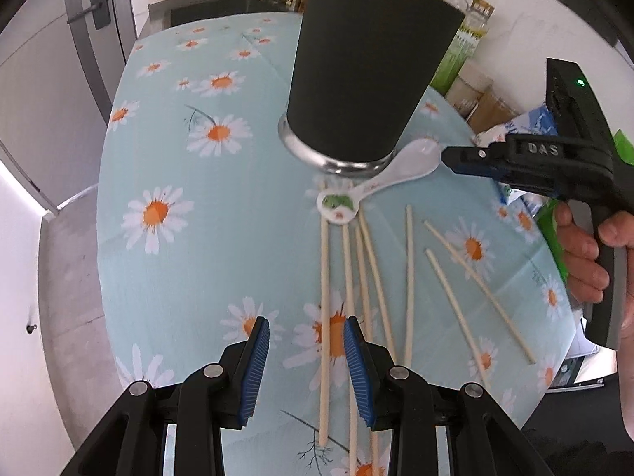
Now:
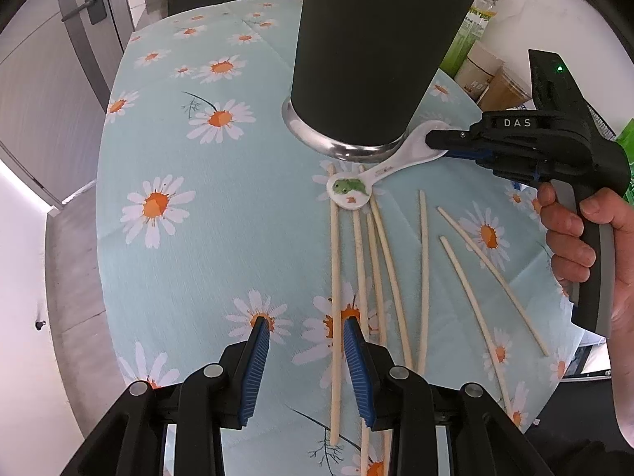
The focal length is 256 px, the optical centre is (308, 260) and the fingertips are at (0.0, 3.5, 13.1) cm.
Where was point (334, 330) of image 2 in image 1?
[323, 336]
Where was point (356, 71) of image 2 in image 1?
[348, 91]
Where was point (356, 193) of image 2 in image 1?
[344, 208]
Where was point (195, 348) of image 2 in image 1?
[190, 351]
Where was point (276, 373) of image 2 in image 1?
[269, 376]
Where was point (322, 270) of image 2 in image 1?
[312, 279]
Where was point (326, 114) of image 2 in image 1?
[320, 131]
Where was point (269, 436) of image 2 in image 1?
[262, 437]
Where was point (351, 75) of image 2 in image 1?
[343, 95]
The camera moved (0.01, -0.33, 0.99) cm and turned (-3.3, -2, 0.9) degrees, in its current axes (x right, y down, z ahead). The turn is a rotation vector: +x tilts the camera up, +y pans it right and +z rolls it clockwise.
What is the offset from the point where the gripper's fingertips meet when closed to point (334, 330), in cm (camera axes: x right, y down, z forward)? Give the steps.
Same point in image 1: (323, 336)
Lens distortion: small
Without the rotation = (323, 336) rotated by (3.3, 2, -0.9) degrees = (333, 320)
Shift in y = 320 - 330 = -10 px
Pixels from centre = 320 - 260 = 60 px
Depth = (focal length * move down - pixels from centre * move ahead) / shift = (256 * (-0.33) - 60 * 0.99) / (-10) = (-84.48 - 59.4) / (-10) = -143.88 / (-10) = 14.4 cm
Right of the camera ~ 1.5 cm
Down from the camera ~ 4.1 cm
From the fingertips = (right, down, depth) - fingertips = (1.5, 4.1, 14.4) - (0.0, 3.5, 13.1) = (1.5, 0.6, 1.3) cm
Is that point where the fingertips would close? maybe
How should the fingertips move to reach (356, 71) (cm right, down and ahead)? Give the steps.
Same point in image 1: (348, 91)
Lens distortion: too large to triangulate
Depth by eye ~ 12.3 cm
Right of the camera ~ 3.0 cm
Down from the camera ~ -11.6 cm
From the fingertips = (right, down, depth) - fingertips = (3.0, -11.6, 12.3) - (0.0, 3.5, 13.1) = (3.0, -15.1, -0.8) cm
Is that point where the fingertips would close? no
